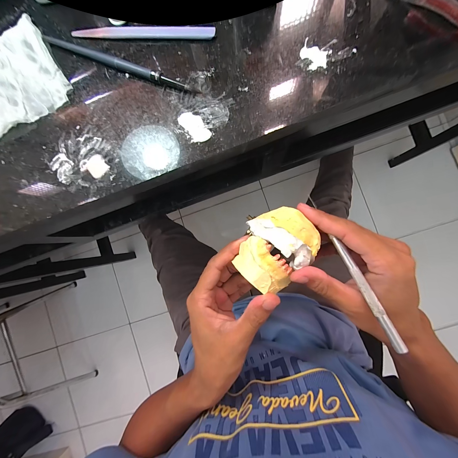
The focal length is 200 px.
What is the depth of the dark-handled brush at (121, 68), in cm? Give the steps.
Edges: (42, 36), (196, 93)
Physical span parallel to the image plane ≈ 15.2 cm
Span in the image = sqrt((196 - 42)^2 + (93 - 36)^2) = 164 px
Depth = focal length * physical span / span in the image = 200 * 15.2 / 164 = 18.5 cm
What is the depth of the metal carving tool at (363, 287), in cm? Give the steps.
Edges: (333, 235), (404, 353)
Physical span parallel to the image plane ≈ 11.7 cm
Span in the image = sqrt((404 - 333)^2 + (353 - 235)^2) = 138 px
Depth = focal length * physical span / span in the image = 200 * 11.7 / 138 = 17.0 cm
